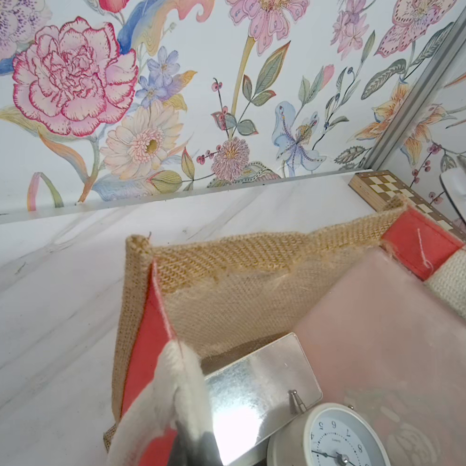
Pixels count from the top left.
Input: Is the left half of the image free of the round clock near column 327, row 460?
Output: Yes.
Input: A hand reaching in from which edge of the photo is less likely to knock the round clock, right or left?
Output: Left.
